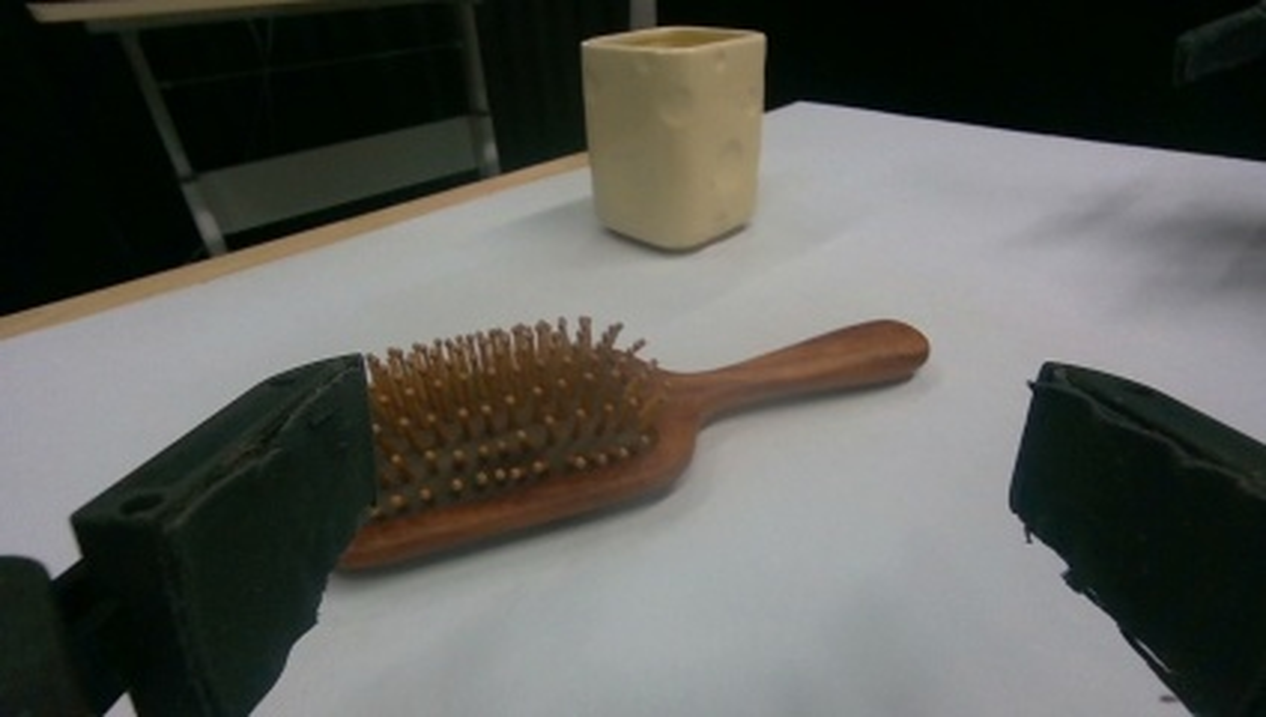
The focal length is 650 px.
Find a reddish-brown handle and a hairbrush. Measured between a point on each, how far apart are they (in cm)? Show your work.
Reddish-brown handle: at (867, 354), depth ≈ 25.2 cm
Hairbrush: at (538, 425), depth ≈ 20.8 cm
Offset in the image plane ≈ 12.4 cm
Depth offset = 25.2 − 20.8 = 4.4 cm
Straight-line distance = √(offset in the image plane² + depth offset²) = √(12.4² + 4.4²) = 13.2 cm
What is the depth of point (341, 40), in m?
1.548
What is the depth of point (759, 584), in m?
0.187
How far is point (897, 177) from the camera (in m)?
0.482
